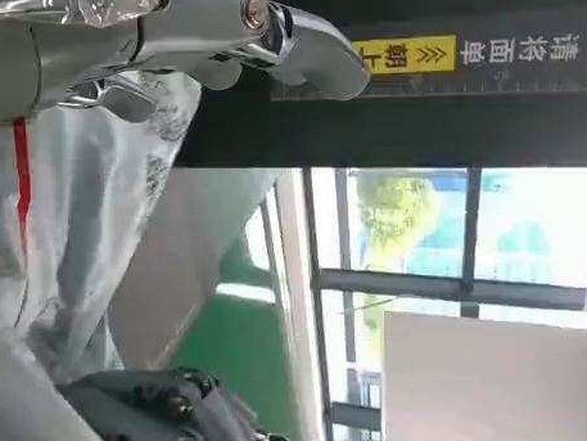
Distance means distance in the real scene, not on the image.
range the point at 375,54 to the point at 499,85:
0.079m.
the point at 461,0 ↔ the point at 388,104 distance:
0.076m.
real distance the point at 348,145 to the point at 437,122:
0.060m.
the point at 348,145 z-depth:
0.396m.
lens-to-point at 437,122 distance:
0.380m.
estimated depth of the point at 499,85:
0.364m.
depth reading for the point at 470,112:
0.374m.
